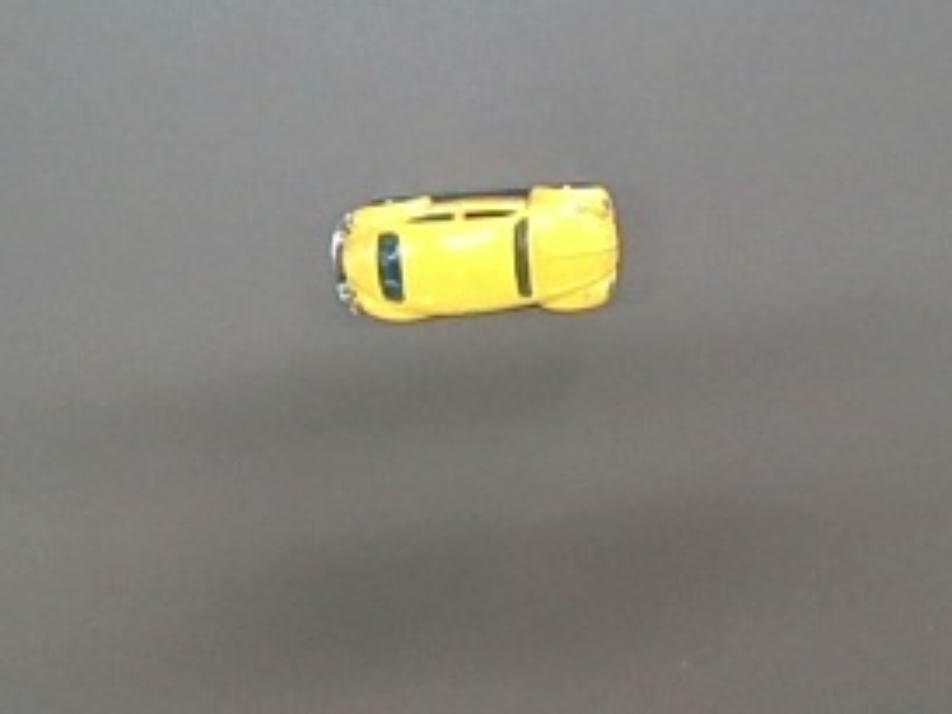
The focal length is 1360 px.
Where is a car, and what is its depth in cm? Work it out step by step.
Location: (477, 253)
Opposite edges: (337, 263), (620, 246)
Apparent size = sqrt((620 - 337)^2 + (263 - 246)^2) = 284 px
Real size: about 10.8 cm
Depth = focal length * real size / apparent size = 1360 * 10.8 / 284 = 51.7 cm
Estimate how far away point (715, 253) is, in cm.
54.0
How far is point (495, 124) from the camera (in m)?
0.526
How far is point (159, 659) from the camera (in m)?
0.576
